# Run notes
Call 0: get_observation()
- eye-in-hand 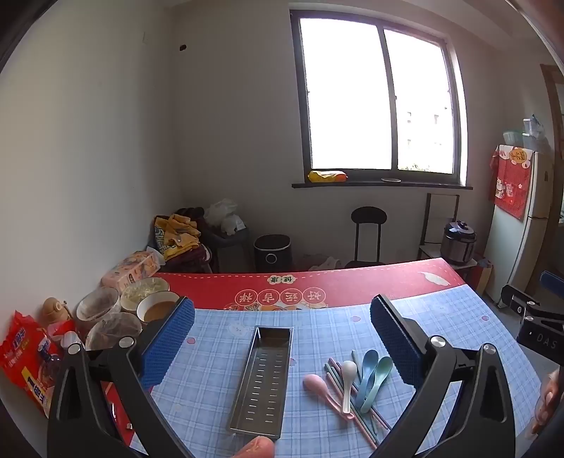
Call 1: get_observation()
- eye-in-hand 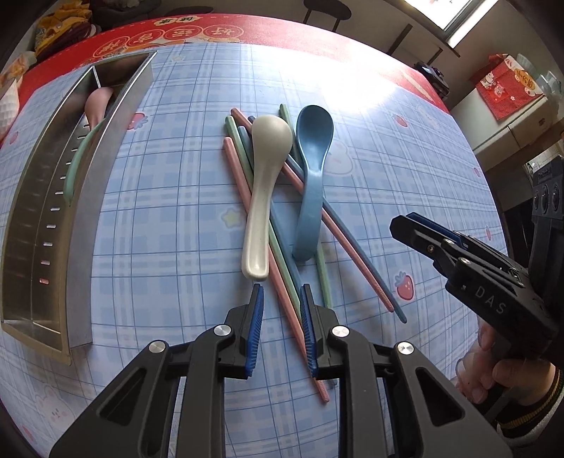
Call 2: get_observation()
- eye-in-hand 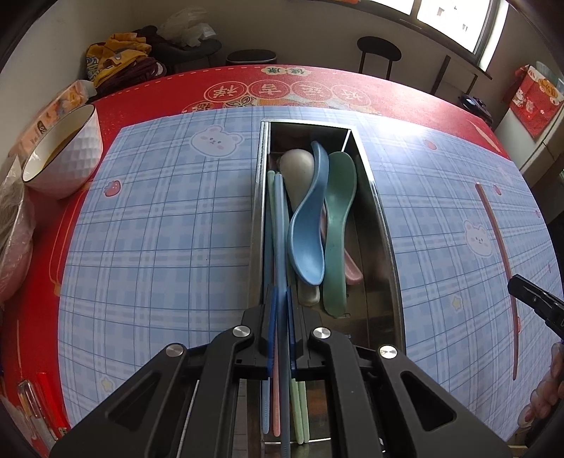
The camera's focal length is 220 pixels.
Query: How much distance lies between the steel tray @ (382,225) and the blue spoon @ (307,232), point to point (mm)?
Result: 55 mm
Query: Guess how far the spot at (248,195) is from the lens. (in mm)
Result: 196 mm
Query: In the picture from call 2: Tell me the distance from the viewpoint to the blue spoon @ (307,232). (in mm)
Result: 154 mm
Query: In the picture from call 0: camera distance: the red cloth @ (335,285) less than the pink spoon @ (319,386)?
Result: No
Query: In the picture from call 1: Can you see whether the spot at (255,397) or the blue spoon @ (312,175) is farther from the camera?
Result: The blue spoon @ (312,175)
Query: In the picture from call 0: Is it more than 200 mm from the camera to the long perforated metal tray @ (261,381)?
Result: Yes
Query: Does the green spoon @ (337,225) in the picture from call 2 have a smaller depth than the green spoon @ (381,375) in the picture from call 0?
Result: Yes
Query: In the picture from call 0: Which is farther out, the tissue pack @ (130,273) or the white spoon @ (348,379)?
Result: The tissue pack
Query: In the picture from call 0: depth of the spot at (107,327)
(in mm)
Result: 418 mm
